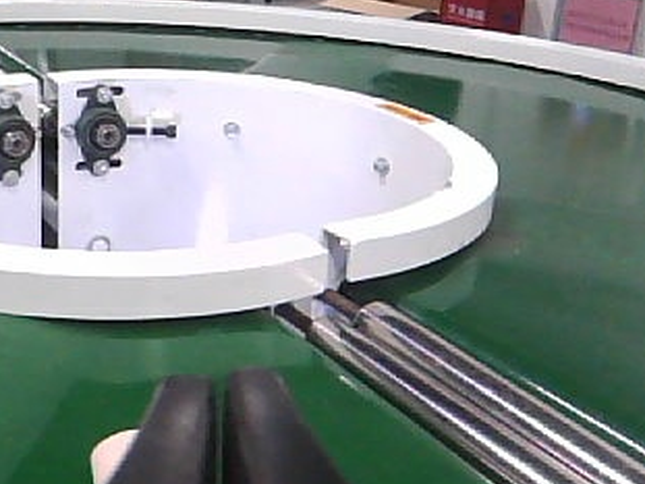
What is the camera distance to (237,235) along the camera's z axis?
1.199 metres

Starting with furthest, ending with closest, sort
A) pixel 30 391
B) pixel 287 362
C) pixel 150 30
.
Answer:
pixel 150 30 > pixel 287 362 > pixel 30 391

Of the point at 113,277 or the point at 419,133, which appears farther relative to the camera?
the point at 419,133

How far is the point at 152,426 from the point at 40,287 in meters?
0.566

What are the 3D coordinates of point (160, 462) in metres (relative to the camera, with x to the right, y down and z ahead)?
(-0.015, 0.021, 0.097)

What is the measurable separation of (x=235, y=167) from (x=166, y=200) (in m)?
0.091

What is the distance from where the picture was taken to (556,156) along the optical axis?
1.147 m

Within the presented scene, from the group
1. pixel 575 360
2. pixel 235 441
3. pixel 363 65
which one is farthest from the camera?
pixel 363 65

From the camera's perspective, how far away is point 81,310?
2.147 feet

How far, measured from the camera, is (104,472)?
1.450ft

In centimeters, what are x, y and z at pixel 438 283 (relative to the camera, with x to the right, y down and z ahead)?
(8.7, 3.1, 79.5)

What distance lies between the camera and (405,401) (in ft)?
2.049

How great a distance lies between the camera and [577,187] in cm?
104.9

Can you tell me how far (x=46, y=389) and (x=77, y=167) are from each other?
2.025 ft

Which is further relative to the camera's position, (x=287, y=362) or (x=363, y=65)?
(x=363, y=65)

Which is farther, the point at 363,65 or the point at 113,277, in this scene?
the point at 363,65

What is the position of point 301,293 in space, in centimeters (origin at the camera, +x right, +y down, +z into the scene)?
(-1.4, 3.6, 71.3)

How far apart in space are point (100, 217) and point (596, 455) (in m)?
0.747

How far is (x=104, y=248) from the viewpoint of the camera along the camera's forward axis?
1.217 m

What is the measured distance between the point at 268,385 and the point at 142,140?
1088mm

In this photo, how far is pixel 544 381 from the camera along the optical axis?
2.197 ft

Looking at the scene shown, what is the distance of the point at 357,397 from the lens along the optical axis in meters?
0.621

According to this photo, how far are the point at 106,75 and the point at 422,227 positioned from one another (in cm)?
53.6
